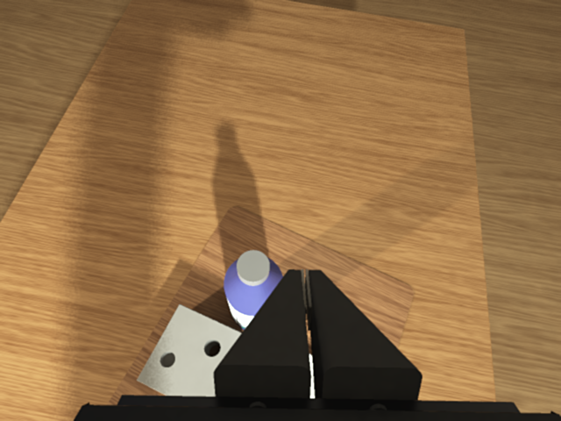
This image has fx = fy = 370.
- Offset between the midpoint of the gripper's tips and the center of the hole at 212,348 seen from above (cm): 7.6 cm
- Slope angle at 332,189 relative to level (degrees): 0 deg
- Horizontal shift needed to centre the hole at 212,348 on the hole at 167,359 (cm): 5.0 cm
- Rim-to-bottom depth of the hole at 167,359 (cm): 1.2 cm
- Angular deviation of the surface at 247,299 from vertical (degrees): 27 deg
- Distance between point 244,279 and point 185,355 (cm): 15.4 cm
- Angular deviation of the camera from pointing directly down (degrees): 27 deg
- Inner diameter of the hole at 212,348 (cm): 1.9 cm
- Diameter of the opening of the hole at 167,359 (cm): 1.7 cm
